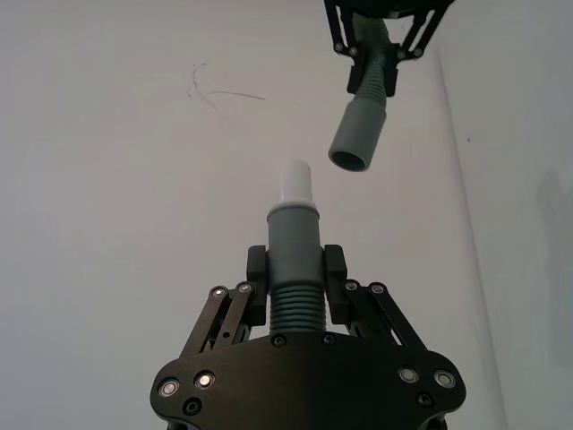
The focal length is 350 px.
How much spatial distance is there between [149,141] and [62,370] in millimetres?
314

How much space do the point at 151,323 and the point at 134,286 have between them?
53 millimetres

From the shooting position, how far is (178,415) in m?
0.09

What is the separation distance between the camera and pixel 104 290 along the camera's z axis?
1.424 feet

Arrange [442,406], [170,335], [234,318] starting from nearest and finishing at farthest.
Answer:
[442,406]
[234,318]
[170,335]

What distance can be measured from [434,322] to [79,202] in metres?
0.48

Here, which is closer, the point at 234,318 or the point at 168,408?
the point at 168,408

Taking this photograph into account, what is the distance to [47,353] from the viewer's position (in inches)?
15.68

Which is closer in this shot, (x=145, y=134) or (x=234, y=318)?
(x=234, y=318)

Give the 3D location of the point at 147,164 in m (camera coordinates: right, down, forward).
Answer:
(-0.198, -0.074, 0.502)

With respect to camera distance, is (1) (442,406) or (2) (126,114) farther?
(2) (126,114)

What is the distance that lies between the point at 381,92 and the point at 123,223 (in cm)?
38.4

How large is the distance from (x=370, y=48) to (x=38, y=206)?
470mm

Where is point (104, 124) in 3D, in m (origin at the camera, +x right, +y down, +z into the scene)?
(-0.273, -0.138, 0.526)

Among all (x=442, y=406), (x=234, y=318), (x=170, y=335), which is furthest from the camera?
(x=170, y=335)

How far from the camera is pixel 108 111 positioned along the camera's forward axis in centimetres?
53.7

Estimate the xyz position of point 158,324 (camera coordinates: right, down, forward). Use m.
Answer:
(-0.151, 0.129, 0.418)

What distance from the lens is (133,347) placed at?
0.41m

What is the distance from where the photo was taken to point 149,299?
16.96 inches

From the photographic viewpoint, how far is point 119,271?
0.44m

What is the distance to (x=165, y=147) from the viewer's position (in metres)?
0.52

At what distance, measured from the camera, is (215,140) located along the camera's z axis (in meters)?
0.52

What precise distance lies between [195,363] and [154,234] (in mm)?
389
